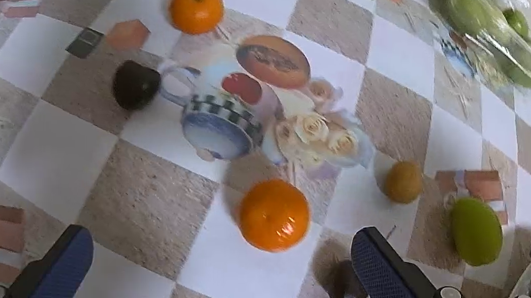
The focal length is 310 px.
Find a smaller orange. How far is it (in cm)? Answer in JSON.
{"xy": [196, 8], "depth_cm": 18.9}
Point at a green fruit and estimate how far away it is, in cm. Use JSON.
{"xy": [474, 231], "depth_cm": 14.9}
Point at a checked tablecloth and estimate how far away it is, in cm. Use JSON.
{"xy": [52, 155], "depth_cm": 17.5}
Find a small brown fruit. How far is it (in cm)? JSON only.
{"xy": [402, 180], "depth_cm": 16.6}
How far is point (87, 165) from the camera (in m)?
0.17
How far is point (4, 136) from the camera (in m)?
0.17
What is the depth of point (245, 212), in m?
0.15
